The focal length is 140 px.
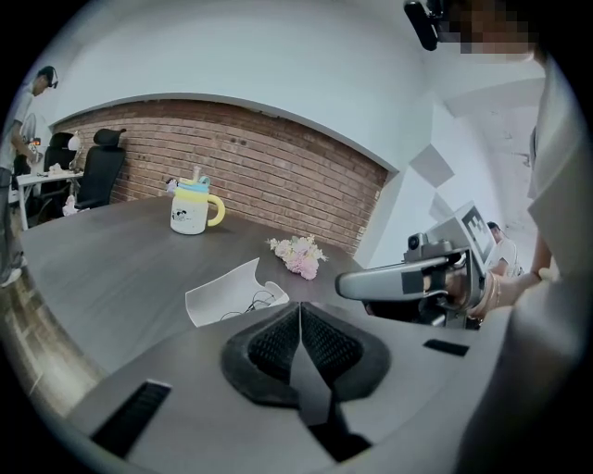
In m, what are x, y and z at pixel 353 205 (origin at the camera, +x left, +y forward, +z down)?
(-0.421, 0.994, -0.223)

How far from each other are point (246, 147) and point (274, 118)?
26.5 cm

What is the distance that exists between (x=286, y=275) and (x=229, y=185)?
2.457 ft

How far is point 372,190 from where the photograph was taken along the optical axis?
97.6cm

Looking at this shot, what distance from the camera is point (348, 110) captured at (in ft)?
2.176

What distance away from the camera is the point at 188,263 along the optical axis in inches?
10.63

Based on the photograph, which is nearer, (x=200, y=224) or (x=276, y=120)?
(x=200, y=224)

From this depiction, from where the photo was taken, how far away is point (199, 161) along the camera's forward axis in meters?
0.749

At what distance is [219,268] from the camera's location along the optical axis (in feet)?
0.985

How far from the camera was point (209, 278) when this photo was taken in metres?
0.259

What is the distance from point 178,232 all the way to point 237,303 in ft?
1.091

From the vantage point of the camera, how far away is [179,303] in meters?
0.174

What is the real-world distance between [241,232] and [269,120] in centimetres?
74.8

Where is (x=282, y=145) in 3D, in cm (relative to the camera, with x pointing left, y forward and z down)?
(9.7, 80.1, -57.6)

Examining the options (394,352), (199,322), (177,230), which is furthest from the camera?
(177,230)

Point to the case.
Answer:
[218,299]

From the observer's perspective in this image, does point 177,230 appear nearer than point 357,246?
Yes

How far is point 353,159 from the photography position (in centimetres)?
88.6
